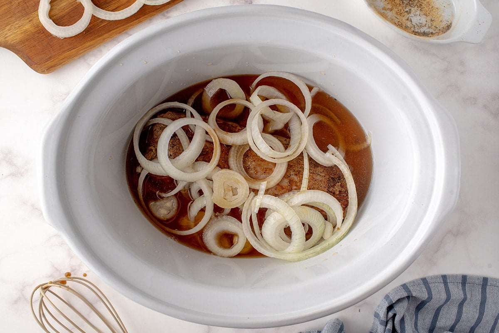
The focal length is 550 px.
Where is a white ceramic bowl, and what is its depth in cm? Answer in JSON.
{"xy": [247, 280], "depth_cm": 47.0}
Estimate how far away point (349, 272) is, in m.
0.445
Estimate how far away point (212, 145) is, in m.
0.506
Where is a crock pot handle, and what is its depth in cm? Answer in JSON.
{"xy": [50, 172], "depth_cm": 41.2}
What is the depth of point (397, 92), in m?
0.432
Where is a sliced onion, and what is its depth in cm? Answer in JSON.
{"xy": [180, 157], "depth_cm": 49.2}
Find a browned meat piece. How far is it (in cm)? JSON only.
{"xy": [259, 165], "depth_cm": 51.0}
